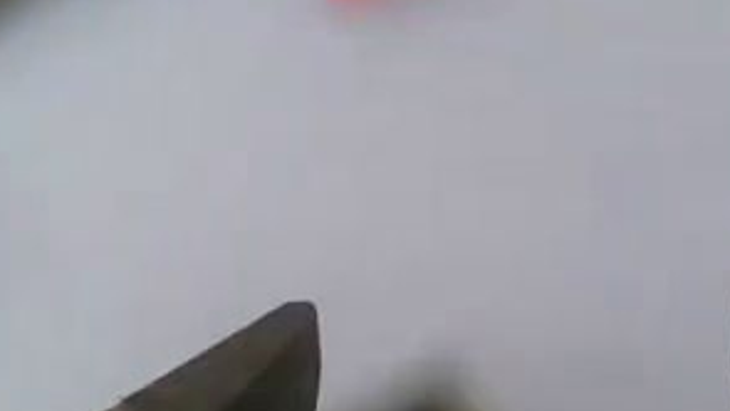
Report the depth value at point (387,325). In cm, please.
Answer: 23.5 cm
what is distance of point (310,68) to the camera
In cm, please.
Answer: 27.0 cm
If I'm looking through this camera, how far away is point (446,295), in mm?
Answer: 233 mm
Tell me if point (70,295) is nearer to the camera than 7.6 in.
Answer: No
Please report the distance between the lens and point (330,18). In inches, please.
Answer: 10.8 in
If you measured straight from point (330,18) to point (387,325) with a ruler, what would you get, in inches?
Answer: 4.2 in
